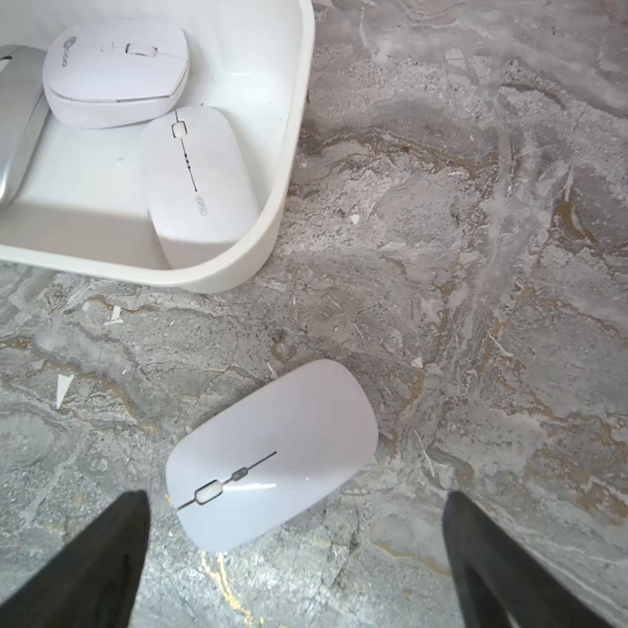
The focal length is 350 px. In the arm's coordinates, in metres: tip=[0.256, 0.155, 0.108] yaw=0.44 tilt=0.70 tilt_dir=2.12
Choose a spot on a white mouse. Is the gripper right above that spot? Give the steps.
White mouse: pixel (275, 451)
Where the gripper would land: (312, 460)
Error right in the image ≈ -0.018 m
Error up in the image ≈ 0.003 m
Image right, in the arm's axes = (cos(yaw), sin(yaw)) = (cos(0.44), sin(0.44)) = (0.905, 0.426)
Image up, in the arm's axes = (-sin(yaw), cos(yaw)) = (-0.426, 0.905)
Move = error right × image right + error up × image up = -0.018 × (0.905, 0.426) + 0.003 × (-0.426, 0.905) = (-0.018, -0.005) m
New position = tip + move = (0.256, 0.155) + (-0.018, -0.005) = (0.238, 0.150) m
Distance to move = √((-0.018)² + (-0.005)²) = 0.019 m
Lined up (within 0.02 m)? 0.019 < 0.02, so yes
